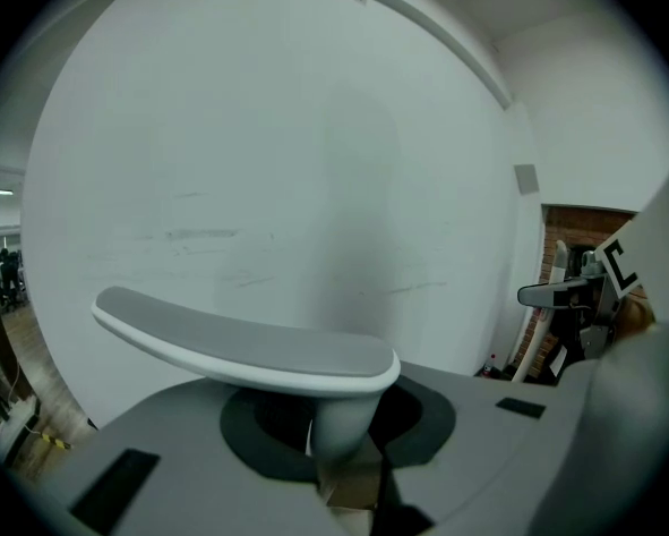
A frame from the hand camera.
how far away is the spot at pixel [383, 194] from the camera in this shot Around 15.3 in
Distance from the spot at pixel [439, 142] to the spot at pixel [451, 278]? Around 18.4 in
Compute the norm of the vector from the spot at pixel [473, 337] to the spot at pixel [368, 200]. Around 38.2 in
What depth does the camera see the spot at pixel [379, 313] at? Around 17.7 in
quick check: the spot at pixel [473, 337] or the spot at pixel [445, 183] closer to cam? The spot at pixel [445, 183]
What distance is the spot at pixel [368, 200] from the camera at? Around 14.8 in
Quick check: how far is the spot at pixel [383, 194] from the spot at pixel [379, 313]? Around 12.1 in
